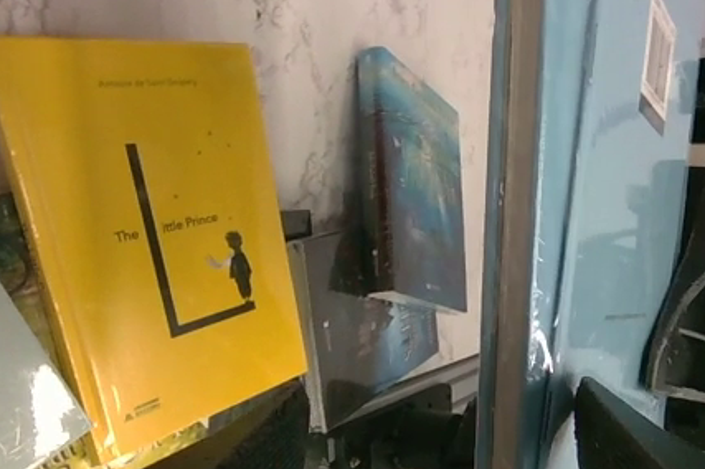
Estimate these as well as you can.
- Would the yellow book go between two walls 7 centimetres apart? Return a boolean.
= false
- Measure the yellow book for me, longest side. (Unit: cm) No need to be exact.
= 22
